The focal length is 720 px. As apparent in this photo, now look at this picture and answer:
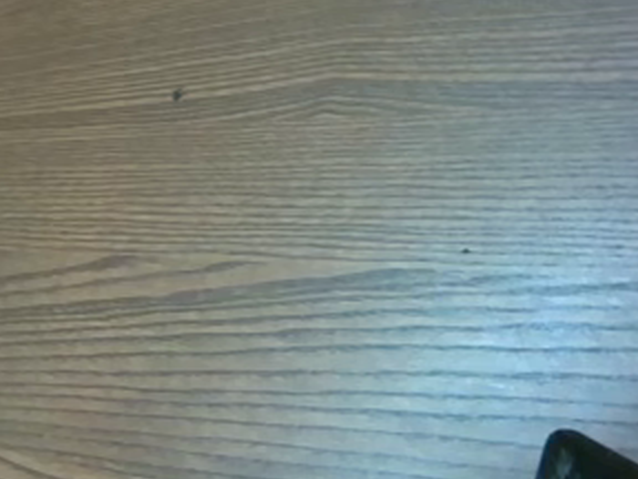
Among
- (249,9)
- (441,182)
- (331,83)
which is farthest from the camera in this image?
(249,9)

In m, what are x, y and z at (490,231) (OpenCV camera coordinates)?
(0.078, -0.004, 0.354)

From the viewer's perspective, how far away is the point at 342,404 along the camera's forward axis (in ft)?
1.172

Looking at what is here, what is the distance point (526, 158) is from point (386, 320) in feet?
0.328

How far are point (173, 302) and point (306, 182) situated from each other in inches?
3.88

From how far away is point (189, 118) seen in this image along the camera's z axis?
41.9cm

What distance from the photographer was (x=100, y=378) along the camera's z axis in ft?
1.313

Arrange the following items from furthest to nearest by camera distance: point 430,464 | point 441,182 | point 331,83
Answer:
point 331,83 → point 441,182 → point 430,464

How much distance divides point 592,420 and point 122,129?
0.292m

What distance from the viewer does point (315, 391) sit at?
36.2 cm

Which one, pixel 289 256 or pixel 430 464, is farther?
pixel 289 256

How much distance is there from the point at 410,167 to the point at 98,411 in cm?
21.6

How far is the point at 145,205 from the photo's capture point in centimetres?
41.6

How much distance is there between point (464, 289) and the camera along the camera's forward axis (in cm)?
35.3

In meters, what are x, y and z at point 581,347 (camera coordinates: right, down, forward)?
(0.109, 0.045, 0.333)

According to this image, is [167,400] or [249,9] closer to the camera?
[167,400]

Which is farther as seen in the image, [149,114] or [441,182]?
[149,114]

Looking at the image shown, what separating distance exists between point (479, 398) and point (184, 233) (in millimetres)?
174

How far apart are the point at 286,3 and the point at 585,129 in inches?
6.91

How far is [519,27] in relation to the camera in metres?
0.371

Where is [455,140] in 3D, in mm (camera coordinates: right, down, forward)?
(65, -49, 369)

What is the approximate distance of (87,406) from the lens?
0.398m

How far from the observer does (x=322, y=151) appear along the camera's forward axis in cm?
38.9
